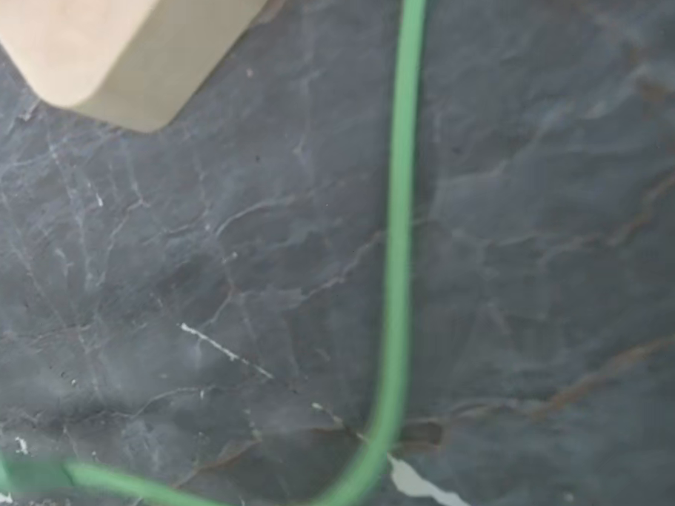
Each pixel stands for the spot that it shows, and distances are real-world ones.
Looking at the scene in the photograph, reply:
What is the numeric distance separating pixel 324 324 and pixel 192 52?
55mm

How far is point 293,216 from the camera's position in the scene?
10.5 cm

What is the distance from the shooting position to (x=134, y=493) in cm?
11.7

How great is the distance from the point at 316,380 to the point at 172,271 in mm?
39

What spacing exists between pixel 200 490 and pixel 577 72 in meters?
0.104

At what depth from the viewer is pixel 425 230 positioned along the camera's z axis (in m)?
0.101

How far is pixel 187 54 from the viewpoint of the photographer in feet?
0.305

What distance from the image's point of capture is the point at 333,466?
107 mm

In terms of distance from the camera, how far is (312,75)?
0.336 ft

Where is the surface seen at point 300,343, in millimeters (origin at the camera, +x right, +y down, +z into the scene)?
(-8, 18, 106)

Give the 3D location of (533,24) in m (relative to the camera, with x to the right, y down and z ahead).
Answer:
(0.028, -0.032, 0.096)

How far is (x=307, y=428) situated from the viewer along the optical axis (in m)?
0.107

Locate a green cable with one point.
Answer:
[396, 265]

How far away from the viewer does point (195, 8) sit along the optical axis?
0.086 metres

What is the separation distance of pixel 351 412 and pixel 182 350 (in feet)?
0.130

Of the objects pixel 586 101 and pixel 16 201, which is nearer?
pixel 586 101
